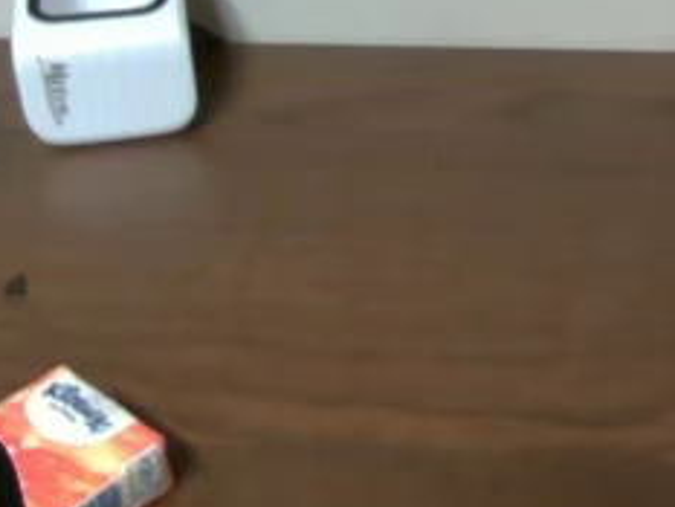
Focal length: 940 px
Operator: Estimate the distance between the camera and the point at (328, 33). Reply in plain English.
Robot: The depth is 61.0 cm.
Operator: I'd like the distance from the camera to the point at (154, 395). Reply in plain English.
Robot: That's 35.9 cm.
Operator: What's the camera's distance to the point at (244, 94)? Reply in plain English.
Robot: The depth is 56.1 cm.
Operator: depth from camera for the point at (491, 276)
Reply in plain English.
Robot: About 39.5 cm.
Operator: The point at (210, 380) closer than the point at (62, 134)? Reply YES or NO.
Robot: YES
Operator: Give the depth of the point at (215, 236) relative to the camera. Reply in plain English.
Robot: The depth is 43.9 cm.
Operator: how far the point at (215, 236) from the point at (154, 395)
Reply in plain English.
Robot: I get 10.0 cm.
